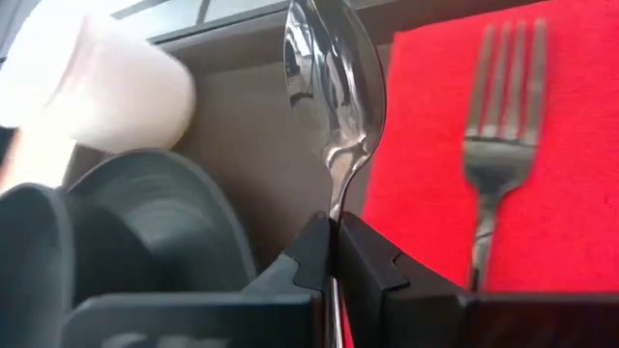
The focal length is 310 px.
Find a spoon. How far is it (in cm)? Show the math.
Pixel: (334, 72)
Endpoints: (304, 132), (384, 111)
Size in pixels = √((384 - 304)² + (132 - 111)²) = 83 px
True size ≈ 2.7 cm
Distance = focal length · true size / size in pixels = 310 · 2.7 / 83 = 10.1 cm
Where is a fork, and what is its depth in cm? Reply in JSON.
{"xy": [501, 138], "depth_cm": 12.1}
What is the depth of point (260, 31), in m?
0.194
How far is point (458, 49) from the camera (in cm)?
13.6
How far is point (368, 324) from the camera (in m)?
0.070
